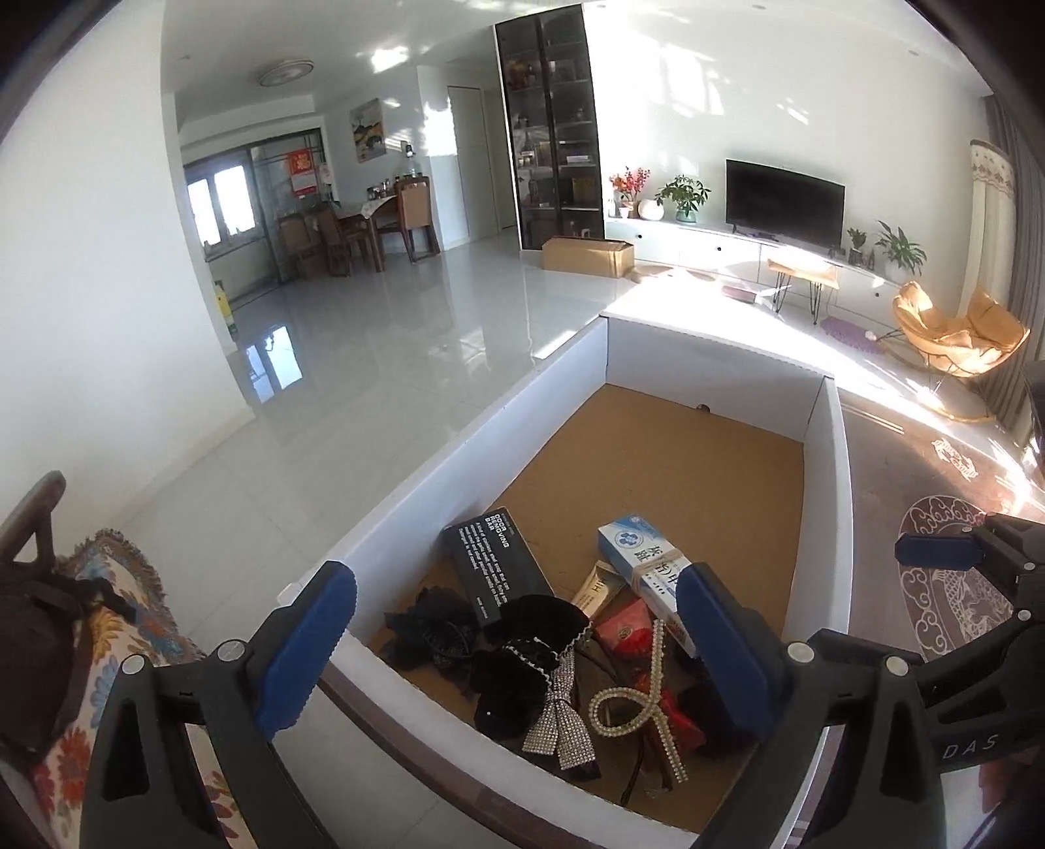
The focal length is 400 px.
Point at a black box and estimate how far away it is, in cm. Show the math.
Location: (498, 570)
Endpoints: (461, 578), (528, 549)
Size in the image = sqrt((528 - 461)^2 + (578 - 549)^2) = 73 px
Actual size: about 5.6 cm
Distance from the camera = focal length * actual size / size in the image = 400 * 5.6 / 73 = 30.7 cm
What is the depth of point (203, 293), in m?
2.068
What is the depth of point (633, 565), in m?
0.284
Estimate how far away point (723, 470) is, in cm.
39.4
